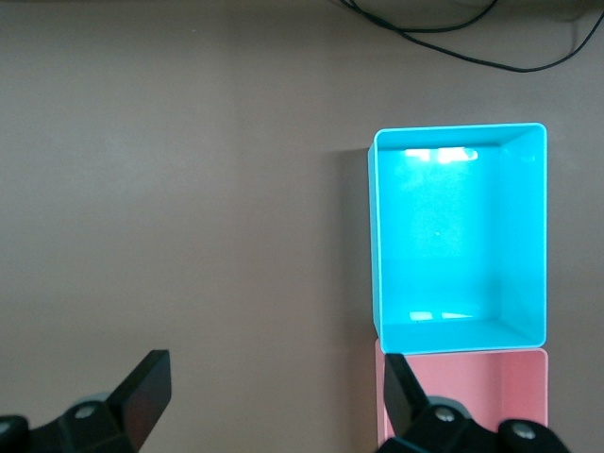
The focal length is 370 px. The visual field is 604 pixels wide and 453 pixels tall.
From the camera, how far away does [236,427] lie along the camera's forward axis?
24.62 inches

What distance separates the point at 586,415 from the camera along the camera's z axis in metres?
0.630

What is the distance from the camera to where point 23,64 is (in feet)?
1.922

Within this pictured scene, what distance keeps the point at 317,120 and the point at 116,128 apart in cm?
32.9

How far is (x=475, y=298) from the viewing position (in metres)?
0.617

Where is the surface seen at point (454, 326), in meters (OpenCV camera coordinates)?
(0.248, 0.162, 0.601)

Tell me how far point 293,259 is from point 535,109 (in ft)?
1.549

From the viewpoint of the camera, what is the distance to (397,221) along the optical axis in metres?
0.608

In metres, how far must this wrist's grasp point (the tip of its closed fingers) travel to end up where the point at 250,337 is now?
0.477

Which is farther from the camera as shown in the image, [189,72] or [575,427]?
[575,427]

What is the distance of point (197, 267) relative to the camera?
0.609 metres

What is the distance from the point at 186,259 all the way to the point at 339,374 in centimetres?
32.4

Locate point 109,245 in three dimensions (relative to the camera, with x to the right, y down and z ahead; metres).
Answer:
(-0.325, 0.030, 0.605)

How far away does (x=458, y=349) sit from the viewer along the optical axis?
1.720ft

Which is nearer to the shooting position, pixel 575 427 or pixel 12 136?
pixel 12 136

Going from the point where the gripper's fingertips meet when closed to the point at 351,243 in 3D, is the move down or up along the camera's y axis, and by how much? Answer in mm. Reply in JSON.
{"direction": "up", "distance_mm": 35}

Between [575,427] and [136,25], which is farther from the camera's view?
[575,427]

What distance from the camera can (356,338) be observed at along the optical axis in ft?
2.031

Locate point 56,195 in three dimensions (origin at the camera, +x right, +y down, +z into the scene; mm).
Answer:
(-411, -53, 599)

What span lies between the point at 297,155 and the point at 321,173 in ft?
0.159

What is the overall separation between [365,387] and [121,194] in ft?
1.719

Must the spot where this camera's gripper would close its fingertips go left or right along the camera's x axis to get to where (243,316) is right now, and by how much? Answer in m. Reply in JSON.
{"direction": "left", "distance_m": 0.091}

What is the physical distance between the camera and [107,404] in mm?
112

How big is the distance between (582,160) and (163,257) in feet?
2.357

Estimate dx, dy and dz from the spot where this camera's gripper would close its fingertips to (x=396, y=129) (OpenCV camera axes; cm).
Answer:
(13.6, -19.3, 33.1)
